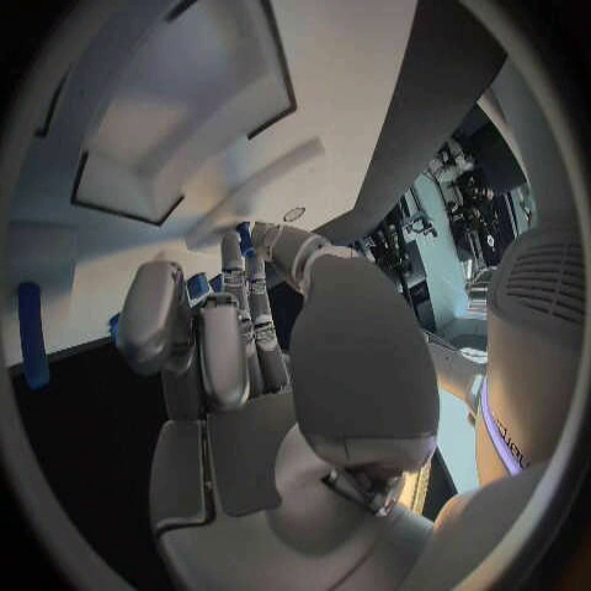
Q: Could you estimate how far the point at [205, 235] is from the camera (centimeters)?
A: approximately 11.3 centimeters
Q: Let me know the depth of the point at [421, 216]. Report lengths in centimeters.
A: approximately 108.0 centimeters
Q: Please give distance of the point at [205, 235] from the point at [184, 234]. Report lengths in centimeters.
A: approximately 1.7 centimeters
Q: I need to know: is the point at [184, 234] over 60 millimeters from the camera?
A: yes
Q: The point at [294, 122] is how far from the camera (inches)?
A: approximately 2.6 inches
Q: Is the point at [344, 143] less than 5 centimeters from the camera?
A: no
